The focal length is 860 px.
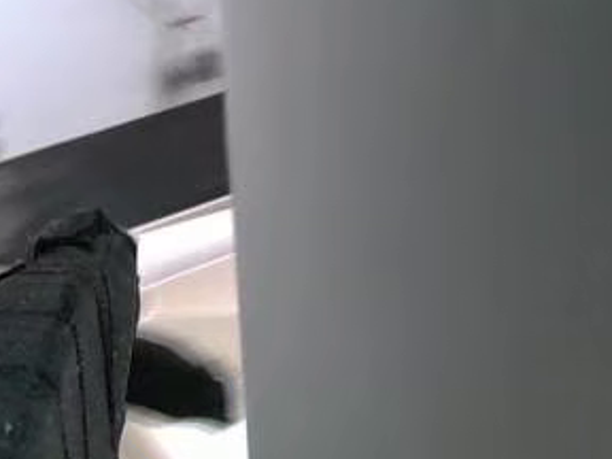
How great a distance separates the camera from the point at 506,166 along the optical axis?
0.162 feet

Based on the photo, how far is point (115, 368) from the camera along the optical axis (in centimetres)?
9.2

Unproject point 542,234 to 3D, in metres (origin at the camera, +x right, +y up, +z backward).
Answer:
(0.014, 0.000, -0.051)

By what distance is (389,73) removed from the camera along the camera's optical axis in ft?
0.167

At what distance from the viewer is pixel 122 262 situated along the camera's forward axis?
98 mm

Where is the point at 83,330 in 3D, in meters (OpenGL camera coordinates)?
(-0.021, -0.010, -0.081)

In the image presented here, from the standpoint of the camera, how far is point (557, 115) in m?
0.047

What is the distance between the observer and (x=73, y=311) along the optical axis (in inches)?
3.17

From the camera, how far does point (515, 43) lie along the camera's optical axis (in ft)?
0.150

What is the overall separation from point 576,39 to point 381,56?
0.012 meters

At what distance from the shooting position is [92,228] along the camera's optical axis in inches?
3.95

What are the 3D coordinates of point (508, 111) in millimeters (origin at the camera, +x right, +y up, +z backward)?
(11, 7, -48)

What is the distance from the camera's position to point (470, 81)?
0.157 ft
